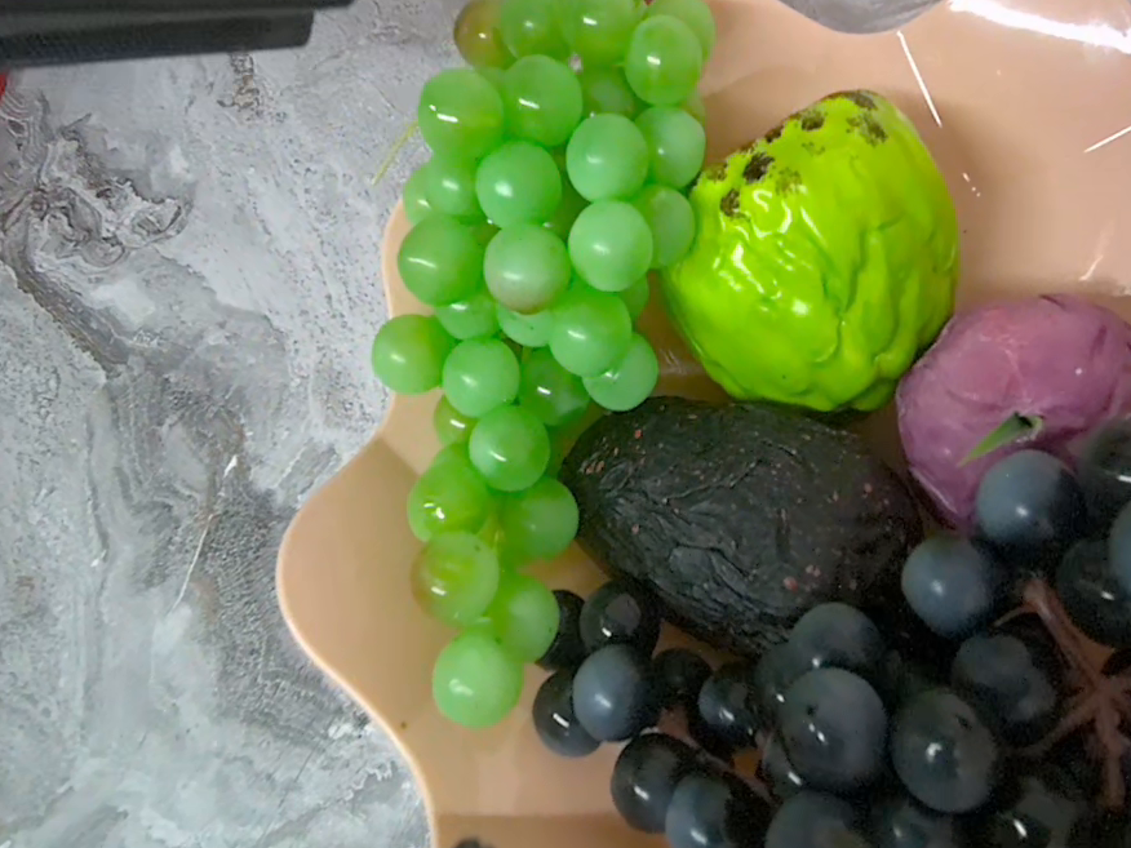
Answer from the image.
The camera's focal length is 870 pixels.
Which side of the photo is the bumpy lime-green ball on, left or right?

Right.

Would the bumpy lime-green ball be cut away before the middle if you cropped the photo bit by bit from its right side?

Yes.

